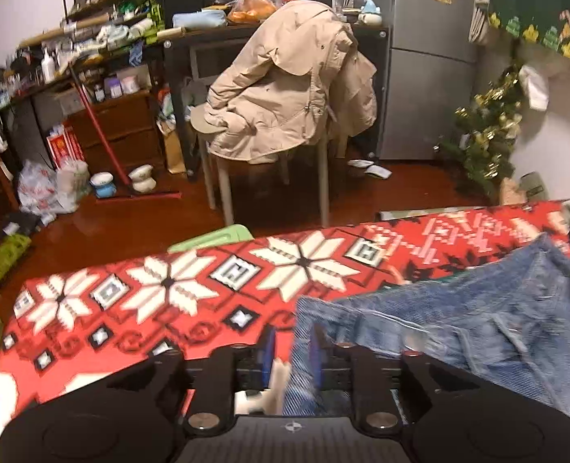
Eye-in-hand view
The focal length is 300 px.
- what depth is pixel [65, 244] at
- approximately 1.135 meters
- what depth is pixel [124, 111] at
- approximately 1.257 meters
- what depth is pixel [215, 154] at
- approximately 0.771 meters
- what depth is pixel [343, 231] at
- approximately 0.314 meters
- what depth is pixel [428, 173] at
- approximately 1.425 meters
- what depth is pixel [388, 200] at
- approximately 1.231 meters
